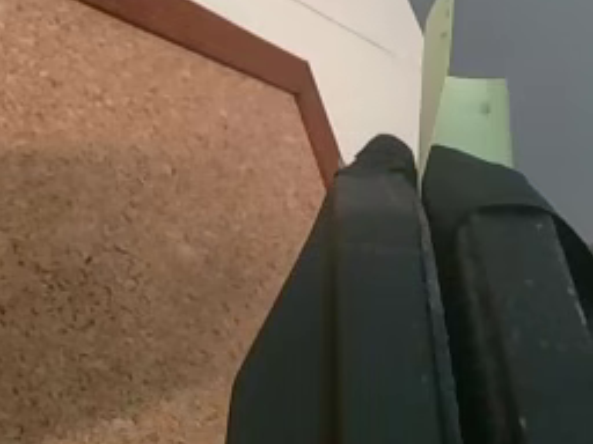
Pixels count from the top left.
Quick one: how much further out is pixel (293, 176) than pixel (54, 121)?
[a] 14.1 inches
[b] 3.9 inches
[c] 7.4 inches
b
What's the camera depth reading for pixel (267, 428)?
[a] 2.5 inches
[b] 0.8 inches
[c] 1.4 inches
a
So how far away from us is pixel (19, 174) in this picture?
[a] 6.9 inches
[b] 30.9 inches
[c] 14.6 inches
a
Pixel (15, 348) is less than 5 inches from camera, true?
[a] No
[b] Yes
a
